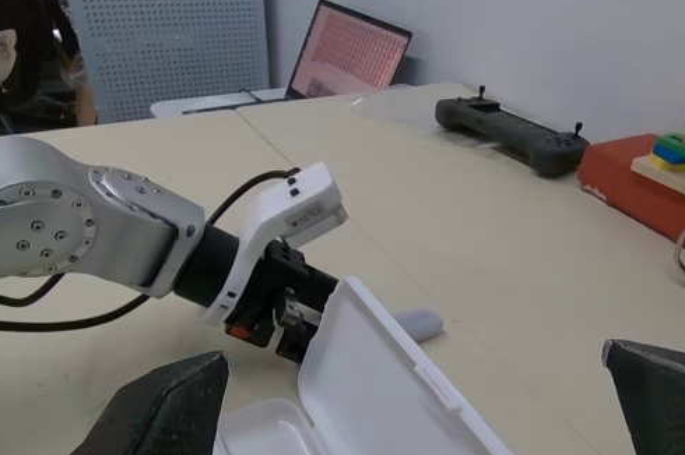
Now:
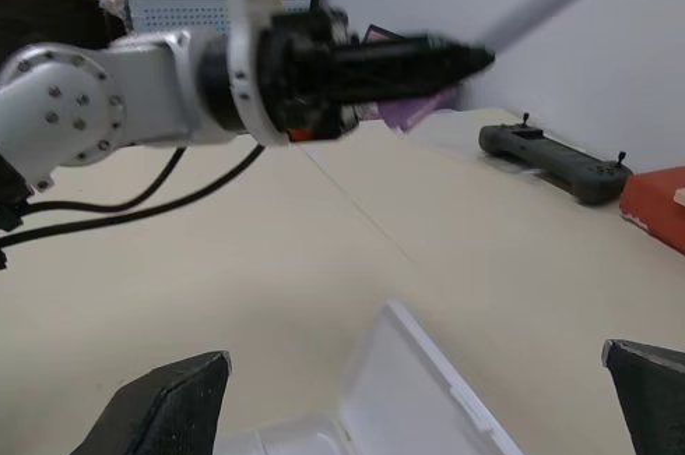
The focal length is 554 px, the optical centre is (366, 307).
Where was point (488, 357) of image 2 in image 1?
[453, 334]
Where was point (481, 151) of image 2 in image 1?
[438, 125]
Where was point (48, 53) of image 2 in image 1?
moved
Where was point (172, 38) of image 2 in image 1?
moved
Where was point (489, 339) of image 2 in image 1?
[454, 316]
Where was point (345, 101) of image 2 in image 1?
moved
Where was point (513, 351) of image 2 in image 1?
[478, 326]
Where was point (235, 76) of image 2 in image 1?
moved
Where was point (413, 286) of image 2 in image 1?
[373, 265]
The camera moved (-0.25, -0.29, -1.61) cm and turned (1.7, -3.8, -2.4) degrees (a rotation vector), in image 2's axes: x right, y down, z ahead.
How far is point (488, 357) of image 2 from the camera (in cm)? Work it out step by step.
Same point in image 1: (453, 334)
Lens distortion: small
With the camera's turn undone = (453, 334) rotated by (-1.7, 3.8, 2.4) degrees = (490, 355)
Parallax in x = 490 - 488 = 2 px, too small to triangulate
Depth by eye ≈ 42.6 cm
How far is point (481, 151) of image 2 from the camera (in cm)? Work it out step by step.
Same point in image 1: (438, 125)
Lens distortion: small
With the camera's turn undone = (438, 125) rotated by (-1.7, 3.8, 2.4) degrees = (482, 145)
Parallax in y = 145 - 151 = -6 px, too small to triangulate
Depth by eye ≈ 78.6 cm
